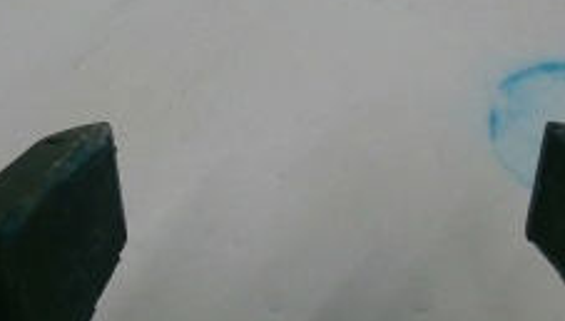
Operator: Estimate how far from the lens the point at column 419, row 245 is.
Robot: 0.139m.
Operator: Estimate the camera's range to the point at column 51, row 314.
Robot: 0.075m.
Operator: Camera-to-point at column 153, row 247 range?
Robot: 0.154m.
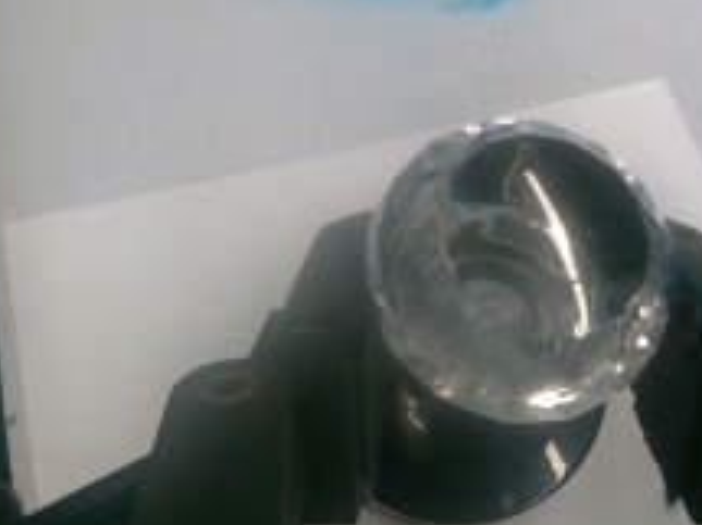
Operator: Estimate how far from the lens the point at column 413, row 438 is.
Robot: 0.102m.
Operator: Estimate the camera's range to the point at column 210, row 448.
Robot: 0.066m.
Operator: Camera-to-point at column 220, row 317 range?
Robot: 0.139m.
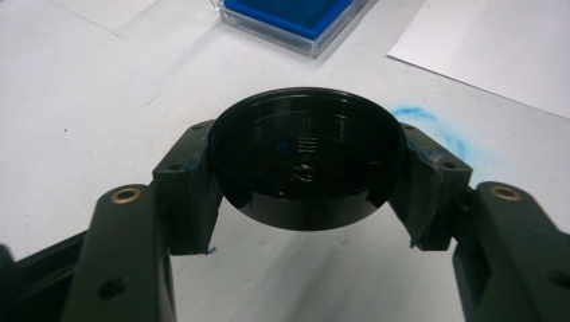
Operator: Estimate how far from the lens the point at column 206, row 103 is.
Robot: 0.186m.
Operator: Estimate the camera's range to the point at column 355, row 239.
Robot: 0.134m.
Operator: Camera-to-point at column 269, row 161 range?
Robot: 0.105m.
